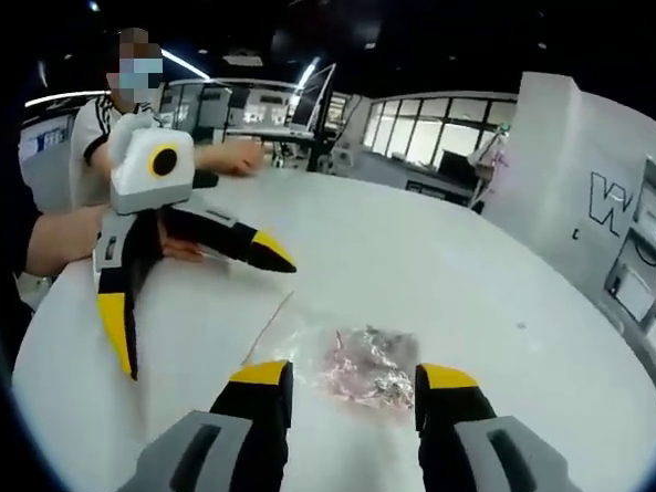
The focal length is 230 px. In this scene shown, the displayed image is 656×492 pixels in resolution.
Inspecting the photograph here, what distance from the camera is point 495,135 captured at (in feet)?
6.29

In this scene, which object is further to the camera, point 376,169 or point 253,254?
point 376,169

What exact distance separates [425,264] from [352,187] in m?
0.44

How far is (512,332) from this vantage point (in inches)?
8.75

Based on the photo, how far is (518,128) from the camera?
5.636 feet

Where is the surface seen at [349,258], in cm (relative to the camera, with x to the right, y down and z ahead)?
(2.8, 1.6, 31.1)

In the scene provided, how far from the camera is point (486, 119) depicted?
2.67 m

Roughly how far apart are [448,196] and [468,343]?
2.62 m

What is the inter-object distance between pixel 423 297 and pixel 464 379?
0.625 feet

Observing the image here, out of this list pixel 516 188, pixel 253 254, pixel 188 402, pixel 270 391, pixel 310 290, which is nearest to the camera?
pixel 270 391

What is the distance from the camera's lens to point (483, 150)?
1978 millimetres

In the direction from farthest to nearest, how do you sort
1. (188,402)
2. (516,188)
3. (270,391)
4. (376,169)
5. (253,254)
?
1. (376,169)
2. (516,188)
3. (253,254)
4. (188,402)
5. (270,391)

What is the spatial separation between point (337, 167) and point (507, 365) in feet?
11.94

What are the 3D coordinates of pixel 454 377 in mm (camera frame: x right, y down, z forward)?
(57, 60, 82)

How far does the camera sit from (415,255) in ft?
1.19

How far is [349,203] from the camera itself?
1.767ft

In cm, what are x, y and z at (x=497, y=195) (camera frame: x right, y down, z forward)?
(190.3, -60.9, 209.9)

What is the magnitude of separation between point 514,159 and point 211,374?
9.579 feet

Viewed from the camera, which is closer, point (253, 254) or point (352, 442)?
point (352, 442)

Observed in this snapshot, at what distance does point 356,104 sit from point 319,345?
5.56 meters

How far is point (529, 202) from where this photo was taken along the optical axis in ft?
5.65

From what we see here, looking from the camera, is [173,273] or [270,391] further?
[173,273]

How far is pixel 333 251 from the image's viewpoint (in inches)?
12.49
